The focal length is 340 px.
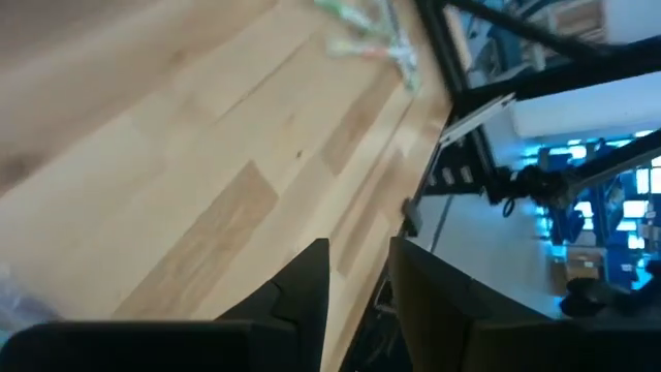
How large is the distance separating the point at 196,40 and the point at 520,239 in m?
4.646

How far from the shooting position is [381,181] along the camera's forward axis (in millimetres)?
446

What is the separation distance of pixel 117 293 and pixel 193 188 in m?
0.085

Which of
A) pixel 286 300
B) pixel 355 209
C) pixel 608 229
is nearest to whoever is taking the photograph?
pixel 286 300

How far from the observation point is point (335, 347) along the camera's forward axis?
0.359 metres

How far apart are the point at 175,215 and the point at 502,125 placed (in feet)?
13.503

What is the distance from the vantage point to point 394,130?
48.0 centimetres

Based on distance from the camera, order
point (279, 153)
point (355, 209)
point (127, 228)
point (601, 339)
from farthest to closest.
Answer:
point (355, 209)
point (279, 153)
point (127, 228)
point (601, 339)

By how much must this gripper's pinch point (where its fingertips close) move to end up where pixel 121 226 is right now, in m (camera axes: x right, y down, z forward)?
(-0.146, 0.005, 0.104)

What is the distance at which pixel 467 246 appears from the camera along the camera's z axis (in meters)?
2.905

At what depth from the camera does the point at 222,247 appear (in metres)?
0.267

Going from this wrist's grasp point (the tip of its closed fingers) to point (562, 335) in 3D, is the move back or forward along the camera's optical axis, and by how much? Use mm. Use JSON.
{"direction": "back", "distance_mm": 71}

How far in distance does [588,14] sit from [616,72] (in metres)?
3.763

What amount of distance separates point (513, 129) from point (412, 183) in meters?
4.173

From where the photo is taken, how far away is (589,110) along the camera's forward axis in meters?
3.610

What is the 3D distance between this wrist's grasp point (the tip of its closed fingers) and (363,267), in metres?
0.306

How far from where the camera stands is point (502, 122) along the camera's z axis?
147.80 inches

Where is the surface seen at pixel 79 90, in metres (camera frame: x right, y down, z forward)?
(-0.154, -0.060, 0.201)

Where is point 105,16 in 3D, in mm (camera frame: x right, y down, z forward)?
(-147, -112, 214)

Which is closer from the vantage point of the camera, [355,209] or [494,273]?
[355,209]

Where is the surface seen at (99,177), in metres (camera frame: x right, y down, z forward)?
(-0.145, -0.007, 0.206)

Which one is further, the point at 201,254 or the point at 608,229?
the point at 608,229

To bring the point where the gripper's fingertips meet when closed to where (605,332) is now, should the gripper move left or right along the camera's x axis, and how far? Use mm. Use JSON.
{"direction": "right", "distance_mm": 19}

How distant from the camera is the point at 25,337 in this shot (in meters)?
0.034

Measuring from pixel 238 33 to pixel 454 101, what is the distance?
481mm

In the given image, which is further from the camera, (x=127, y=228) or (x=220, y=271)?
(x=220, y=271)

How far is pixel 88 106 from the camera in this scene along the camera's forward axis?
0.204 m
